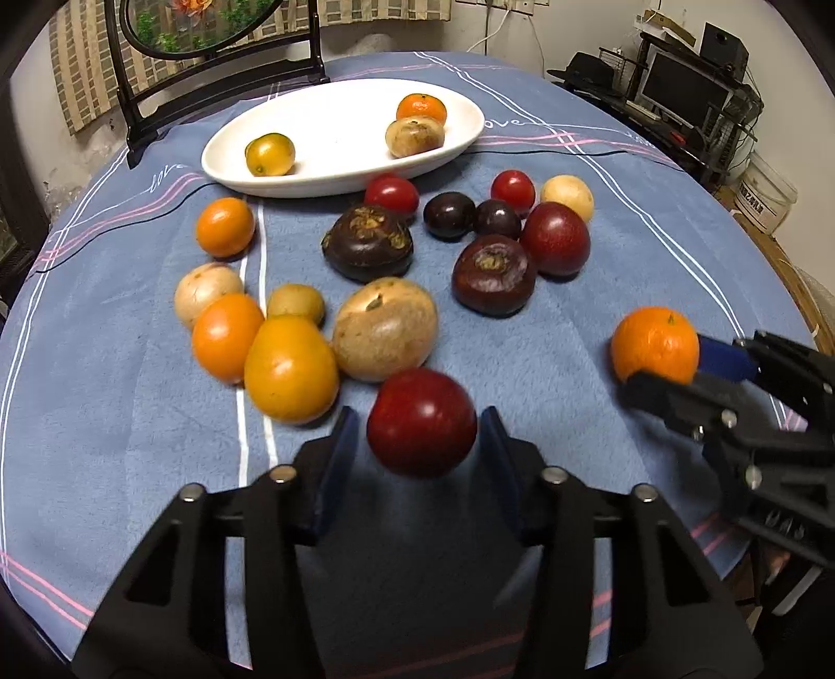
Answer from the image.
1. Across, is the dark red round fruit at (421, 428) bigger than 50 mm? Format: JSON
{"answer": false}
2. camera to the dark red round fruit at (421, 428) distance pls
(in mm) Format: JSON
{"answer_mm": 91}
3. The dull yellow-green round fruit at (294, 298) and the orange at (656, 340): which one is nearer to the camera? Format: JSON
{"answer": "orange"}
